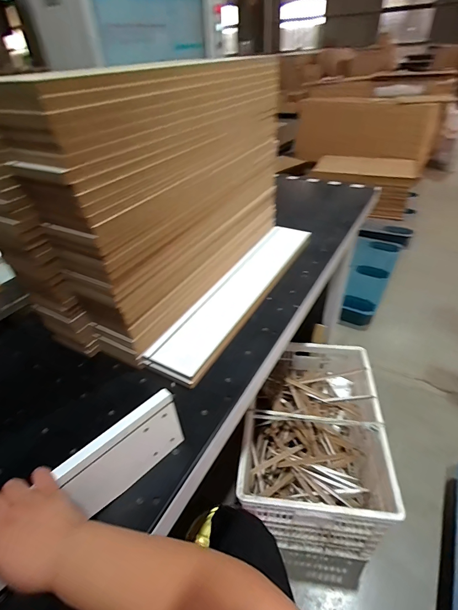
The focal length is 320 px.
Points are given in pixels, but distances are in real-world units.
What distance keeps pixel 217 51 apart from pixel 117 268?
1.156 m

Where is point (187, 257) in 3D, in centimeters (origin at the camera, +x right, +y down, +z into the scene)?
(-9.1, -10.6, 71.8)

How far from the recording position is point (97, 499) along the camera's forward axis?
1.504 feet

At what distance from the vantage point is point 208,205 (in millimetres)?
719

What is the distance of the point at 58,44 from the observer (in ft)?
3.029

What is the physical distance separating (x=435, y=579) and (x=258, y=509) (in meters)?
0.697

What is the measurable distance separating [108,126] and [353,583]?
4.915 ft

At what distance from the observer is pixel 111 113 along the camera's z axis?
470 mm

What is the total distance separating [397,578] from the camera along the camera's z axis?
1.164 m

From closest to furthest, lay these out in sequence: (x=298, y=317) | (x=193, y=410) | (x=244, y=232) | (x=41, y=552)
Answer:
(x=41, y=552)
(x=193, y=410)
(x=298, y=317)
(x=244, y=232)

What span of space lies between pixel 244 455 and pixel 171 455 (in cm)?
61.1

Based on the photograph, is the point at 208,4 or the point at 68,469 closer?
the point at 68,469

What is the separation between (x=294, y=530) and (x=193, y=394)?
807 millimetres

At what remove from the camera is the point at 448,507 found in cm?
122.1

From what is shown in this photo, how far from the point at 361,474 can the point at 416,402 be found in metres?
0.477

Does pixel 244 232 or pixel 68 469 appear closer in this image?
pixel 68 469

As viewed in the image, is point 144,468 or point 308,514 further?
point 308,514

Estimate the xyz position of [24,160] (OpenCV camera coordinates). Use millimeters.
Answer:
(-323, -228, 512)

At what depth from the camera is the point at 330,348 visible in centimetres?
146.6

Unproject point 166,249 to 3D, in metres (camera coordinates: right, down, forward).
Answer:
(-0.124, -0.111, 0.643)

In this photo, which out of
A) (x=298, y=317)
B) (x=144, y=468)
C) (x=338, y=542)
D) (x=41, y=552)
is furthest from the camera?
(x=338, y=542)

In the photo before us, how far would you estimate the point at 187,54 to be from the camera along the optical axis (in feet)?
3.687

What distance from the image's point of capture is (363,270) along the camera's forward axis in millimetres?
2177
